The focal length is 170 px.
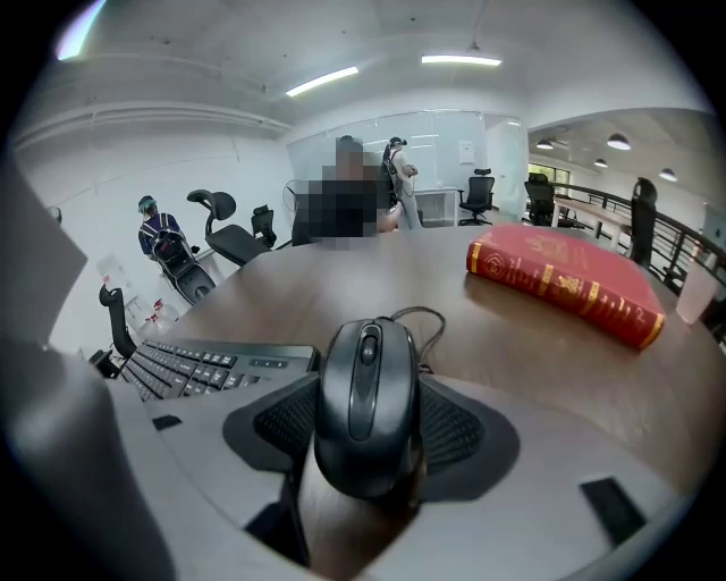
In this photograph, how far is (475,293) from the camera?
19.4cm

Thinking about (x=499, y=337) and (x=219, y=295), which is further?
(x=219, y=295)

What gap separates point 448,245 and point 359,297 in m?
0.219

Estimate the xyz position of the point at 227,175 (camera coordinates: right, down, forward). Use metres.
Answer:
(-2.430, -2.015, 2.130)

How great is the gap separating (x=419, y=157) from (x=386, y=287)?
384.8 cm

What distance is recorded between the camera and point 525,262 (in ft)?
0.497

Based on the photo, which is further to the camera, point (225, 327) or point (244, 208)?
point (244, 208)

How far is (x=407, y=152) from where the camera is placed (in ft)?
9.282

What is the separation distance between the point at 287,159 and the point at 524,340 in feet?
16.659

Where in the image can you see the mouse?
[365,392]

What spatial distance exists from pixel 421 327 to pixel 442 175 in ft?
12.768

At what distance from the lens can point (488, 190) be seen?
7.783 ft

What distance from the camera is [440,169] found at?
2851 millimetres

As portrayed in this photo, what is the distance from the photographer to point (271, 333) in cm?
20.7

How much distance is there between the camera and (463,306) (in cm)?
18.1

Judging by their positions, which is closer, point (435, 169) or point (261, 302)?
point (261, 302)

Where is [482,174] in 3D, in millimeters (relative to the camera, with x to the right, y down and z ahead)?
(2106, -2158, 2435)

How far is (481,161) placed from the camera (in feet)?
8.266
